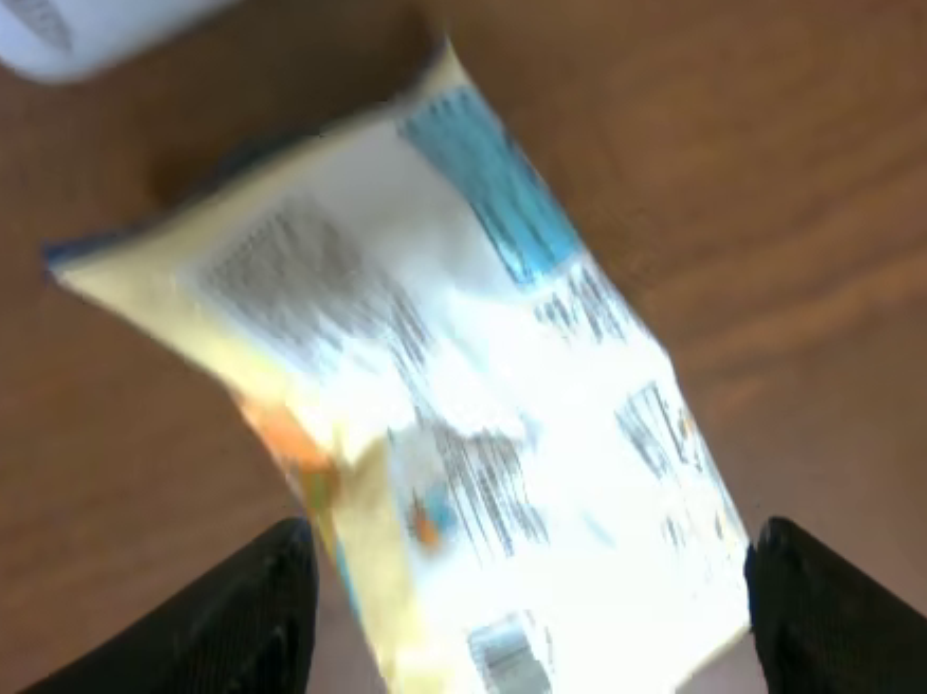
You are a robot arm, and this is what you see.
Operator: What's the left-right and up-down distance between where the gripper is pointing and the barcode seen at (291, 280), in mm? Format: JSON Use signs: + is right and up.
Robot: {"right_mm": -61, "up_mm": 1}
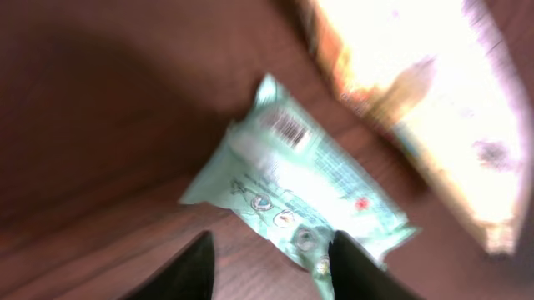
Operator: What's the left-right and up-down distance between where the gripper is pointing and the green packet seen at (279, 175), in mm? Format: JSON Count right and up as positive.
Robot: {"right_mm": 6, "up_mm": 1}
